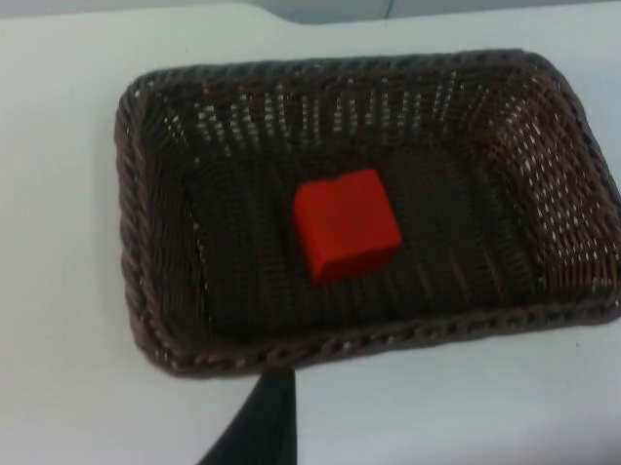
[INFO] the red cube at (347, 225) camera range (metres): 0.338
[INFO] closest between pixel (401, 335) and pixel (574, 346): pixel (401, 335)
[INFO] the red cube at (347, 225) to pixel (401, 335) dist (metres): 0.068
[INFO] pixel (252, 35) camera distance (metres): 0.476
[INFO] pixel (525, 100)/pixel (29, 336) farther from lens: pixel (525, 100)
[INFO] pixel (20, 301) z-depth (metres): 0.367
